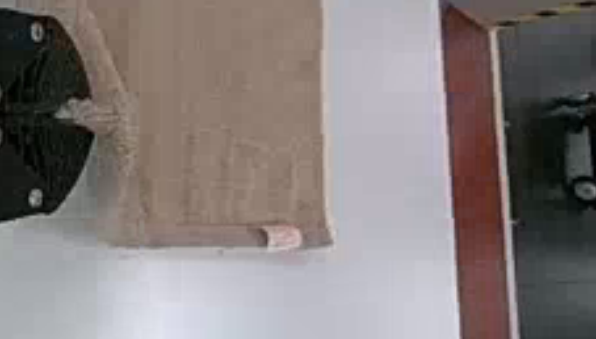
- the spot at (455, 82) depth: 263 centimeters
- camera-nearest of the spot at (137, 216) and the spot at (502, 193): the spot at (137, 216)
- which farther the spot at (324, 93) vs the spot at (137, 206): the spot at (324, 93)
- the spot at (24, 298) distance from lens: 28 centimeters
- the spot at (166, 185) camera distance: 35 centimeters
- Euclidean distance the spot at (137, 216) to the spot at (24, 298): 8 centimeters
